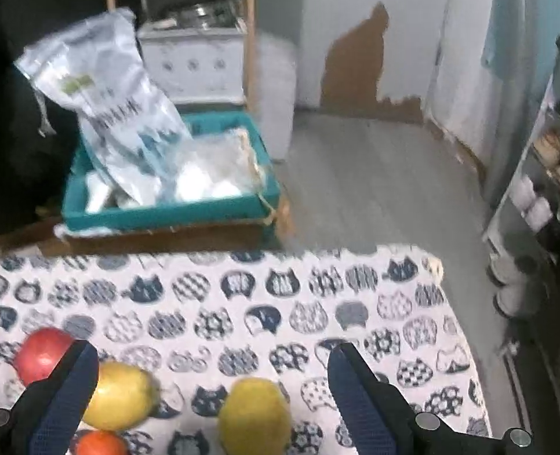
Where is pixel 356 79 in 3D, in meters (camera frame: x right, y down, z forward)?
(0.389, -0.703, 1.592)

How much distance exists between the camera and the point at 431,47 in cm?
149.8

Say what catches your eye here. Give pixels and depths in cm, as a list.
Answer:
- yellow-green fruit [253,423]: 25.4 cm
- loose tangerine [102,452]: 22.3 cm
- yellow-orange fruit [117,397]: 24.4 cm

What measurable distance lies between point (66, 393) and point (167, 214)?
47.1cm

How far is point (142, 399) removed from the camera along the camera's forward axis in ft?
0.841

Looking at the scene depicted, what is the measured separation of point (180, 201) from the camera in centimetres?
55.2

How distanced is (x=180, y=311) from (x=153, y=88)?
0.451 m

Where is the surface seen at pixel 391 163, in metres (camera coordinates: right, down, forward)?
(0.463, -0.263, 1.418)

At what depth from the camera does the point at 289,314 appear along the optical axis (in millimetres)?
390

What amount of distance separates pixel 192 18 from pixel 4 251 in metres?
0.764

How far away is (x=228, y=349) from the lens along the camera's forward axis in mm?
355

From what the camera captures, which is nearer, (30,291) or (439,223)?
(30,291)

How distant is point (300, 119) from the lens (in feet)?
5.315

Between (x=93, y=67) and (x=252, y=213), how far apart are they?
1.203ft

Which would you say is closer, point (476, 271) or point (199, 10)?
point (199, 10)

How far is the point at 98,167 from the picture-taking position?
0.559 meters

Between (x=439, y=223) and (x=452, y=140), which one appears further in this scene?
(x=452, y=140)

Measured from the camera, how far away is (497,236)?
1092mm
